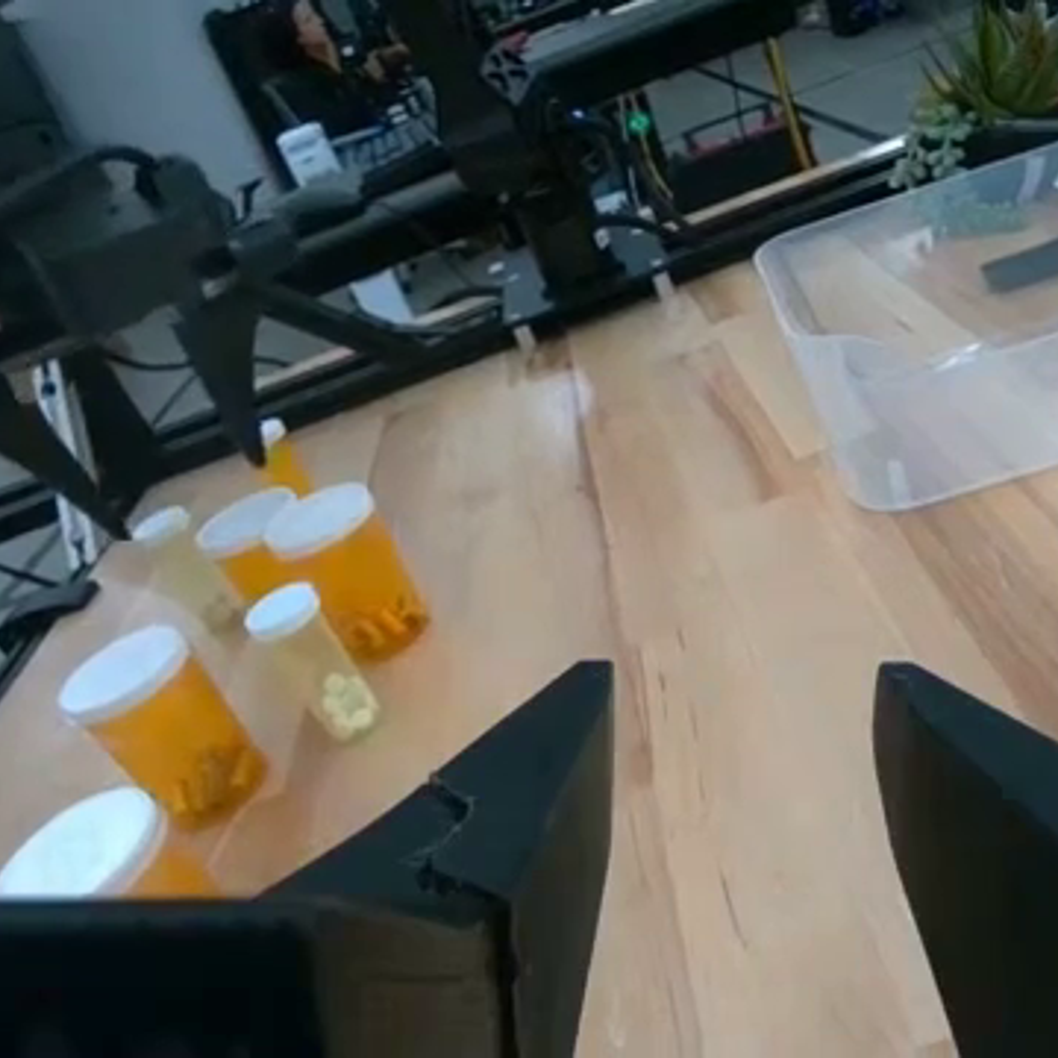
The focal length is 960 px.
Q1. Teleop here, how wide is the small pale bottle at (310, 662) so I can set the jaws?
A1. Approximately 2.8cm.

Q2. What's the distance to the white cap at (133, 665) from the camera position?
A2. Approximately 33.4cm.

